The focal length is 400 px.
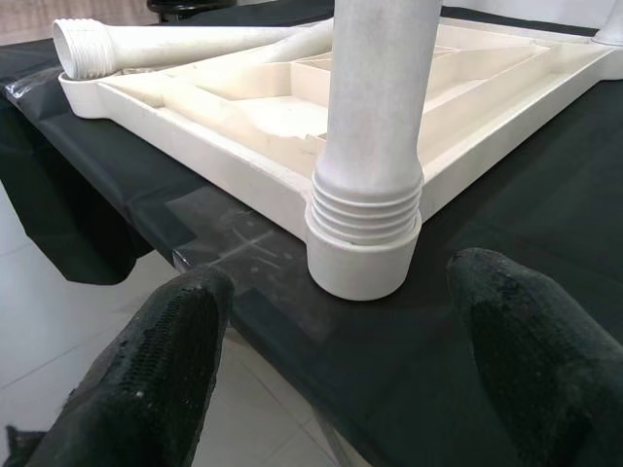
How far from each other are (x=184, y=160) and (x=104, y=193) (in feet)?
0.22

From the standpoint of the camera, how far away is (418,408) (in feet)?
0.54

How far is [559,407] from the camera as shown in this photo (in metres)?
0.06

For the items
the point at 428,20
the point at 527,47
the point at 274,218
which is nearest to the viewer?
the point at 428,20

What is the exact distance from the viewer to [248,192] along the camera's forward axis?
10.43 inches

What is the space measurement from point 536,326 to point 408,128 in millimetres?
104

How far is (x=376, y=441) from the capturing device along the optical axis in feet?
0.53

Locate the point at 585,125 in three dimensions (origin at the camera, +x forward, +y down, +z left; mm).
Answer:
(384, -108, -269)

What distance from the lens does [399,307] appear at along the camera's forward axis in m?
0.20

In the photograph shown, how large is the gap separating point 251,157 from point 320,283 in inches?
3.92

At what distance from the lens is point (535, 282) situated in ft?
0.25

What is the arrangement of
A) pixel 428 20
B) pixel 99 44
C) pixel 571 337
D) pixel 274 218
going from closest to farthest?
pixel 571 337, pixel 428 20, pixel 274 218, pixel 99 44

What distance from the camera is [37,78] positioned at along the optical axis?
0.44 metres

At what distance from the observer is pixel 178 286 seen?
0.08 metres

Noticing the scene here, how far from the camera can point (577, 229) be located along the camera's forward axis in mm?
255

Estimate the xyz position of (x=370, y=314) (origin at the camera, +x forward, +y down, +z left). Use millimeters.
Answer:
(199, 41, -29)

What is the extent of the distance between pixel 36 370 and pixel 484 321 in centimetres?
109.1

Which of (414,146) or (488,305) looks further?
(414,146)

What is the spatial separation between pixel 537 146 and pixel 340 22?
0.28 meters

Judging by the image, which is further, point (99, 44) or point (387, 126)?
point (99, 44)

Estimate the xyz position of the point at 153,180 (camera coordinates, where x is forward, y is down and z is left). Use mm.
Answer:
(304, -42, 124)

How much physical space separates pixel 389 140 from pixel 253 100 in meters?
0.30

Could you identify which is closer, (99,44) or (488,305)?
(488,305)
